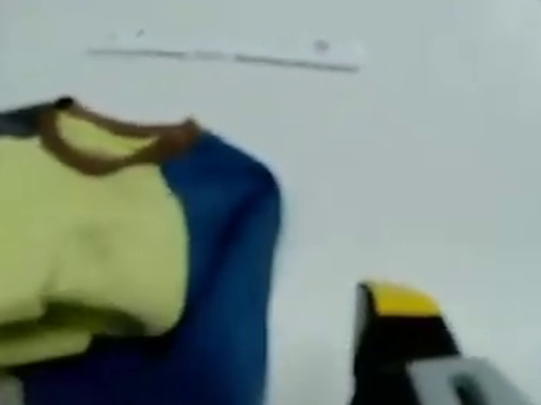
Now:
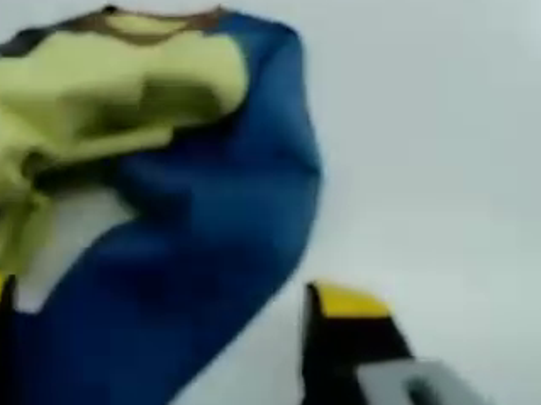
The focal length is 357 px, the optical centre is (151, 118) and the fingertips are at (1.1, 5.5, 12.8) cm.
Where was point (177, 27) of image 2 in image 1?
[135, 150]
